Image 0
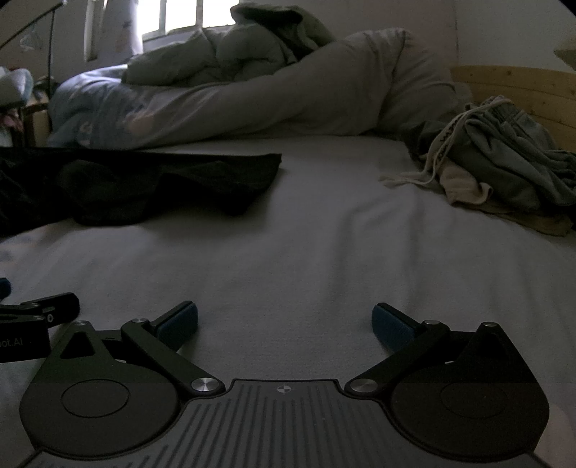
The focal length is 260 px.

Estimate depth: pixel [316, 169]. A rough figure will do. About 369mm.
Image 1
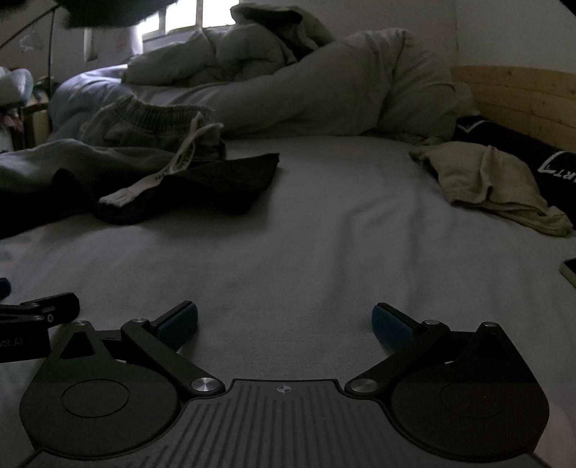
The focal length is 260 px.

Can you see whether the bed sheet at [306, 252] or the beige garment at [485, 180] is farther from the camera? The beige garment.
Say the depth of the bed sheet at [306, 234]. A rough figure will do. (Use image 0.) About 203mm.
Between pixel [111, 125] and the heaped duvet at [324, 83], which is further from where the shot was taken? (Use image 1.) The heaped duvet at [324, 83].
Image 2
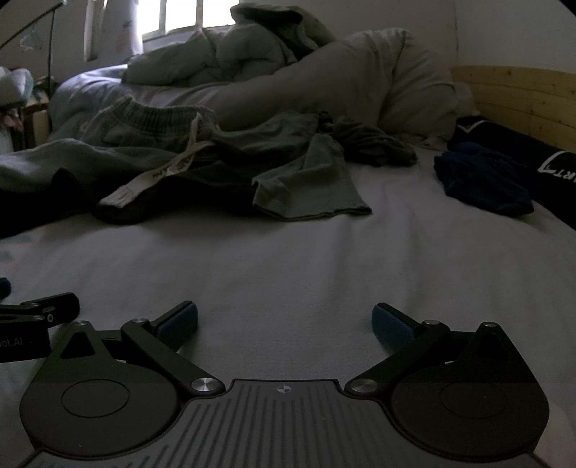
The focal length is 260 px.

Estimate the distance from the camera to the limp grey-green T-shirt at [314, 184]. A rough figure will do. About 286mm.
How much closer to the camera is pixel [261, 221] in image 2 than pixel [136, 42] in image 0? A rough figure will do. 632mm.
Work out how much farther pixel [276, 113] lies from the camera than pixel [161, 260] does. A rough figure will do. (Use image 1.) About 409mm.
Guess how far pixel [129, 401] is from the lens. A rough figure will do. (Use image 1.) About 40mm.
